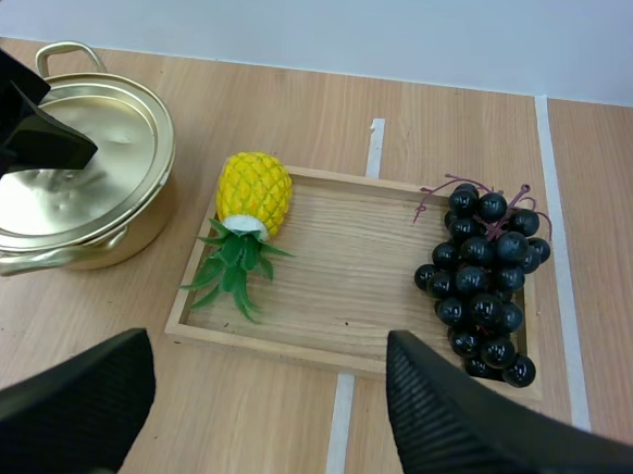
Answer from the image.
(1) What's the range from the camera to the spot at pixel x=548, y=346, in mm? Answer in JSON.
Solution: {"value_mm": 317}
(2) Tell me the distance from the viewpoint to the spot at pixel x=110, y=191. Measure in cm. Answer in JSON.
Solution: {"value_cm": 30.1}
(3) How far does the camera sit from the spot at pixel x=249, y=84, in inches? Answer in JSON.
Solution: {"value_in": 17.8}
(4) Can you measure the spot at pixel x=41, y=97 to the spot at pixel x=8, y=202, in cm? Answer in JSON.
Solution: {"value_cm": 8.4}
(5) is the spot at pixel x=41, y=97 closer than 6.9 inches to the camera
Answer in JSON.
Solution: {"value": false}
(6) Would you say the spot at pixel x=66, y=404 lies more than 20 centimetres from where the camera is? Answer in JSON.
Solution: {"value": false}
